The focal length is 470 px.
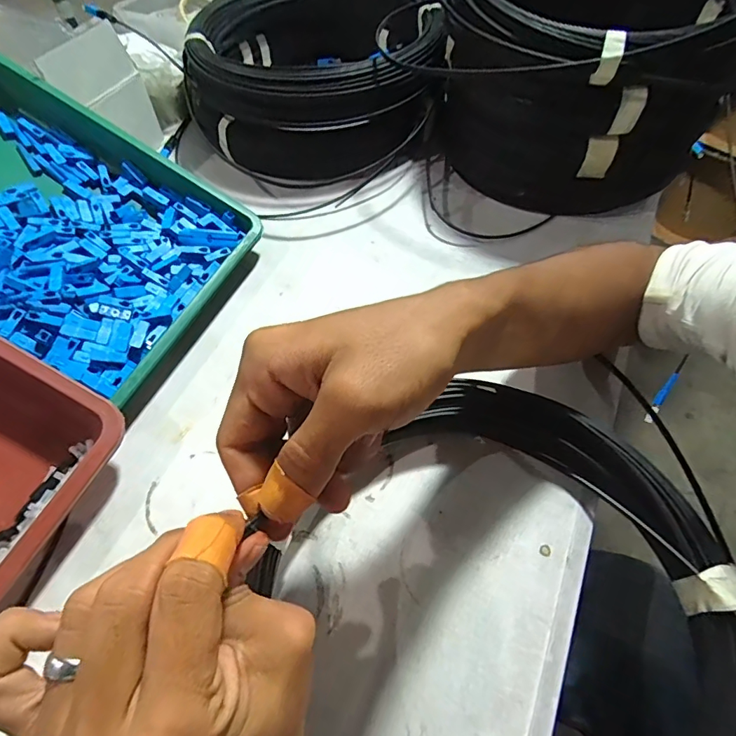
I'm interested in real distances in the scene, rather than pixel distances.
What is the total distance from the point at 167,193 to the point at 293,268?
0.140 metres

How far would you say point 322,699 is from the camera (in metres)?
0.261

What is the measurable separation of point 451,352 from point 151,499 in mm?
256

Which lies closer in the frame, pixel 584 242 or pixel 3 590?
pixel 3 590

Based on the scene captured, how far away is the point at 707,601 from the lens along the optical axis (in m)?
0.260

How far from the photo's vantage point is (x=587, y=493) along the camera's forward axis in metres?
0.316

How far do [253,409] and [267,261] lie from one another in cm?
30.8

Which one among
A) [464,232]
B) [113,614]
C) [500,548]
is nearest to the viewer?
[113,614]

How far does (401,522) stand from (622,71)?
1.221ft

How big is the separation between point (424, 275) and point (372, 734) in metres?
0.350

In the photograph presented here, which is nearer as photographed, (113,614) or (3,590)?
(113,614)

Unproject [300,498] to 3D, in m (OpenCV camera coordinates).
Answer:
(-0.027, 0.051, 0.185)

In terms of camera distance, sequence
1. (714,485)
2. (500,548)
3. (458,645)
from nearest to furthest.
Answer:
(458,645)
(500,548)
(714,485)

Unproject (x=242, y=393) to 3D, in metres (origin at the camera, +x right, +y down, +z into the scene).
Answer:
(-0.051, 0.010, 0.188)

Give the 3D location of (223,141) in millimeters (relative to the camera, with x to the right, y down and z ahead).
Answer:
(-163, -254, 527)

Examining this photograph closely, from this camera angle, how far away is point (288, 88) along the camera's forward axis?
461 millimetres

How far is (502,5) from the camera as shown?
0.376m

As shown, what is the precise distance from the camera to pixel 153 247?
42.8 centimetres

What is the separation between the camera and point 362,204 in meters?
0.509

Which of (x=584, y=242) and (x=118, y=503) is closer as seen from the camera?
(x=118, y=503)

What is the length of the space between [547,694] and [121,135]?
0.538 m

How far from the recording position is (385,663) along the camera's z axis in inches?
10.70

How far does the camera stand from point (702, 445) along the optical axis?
1.111 m
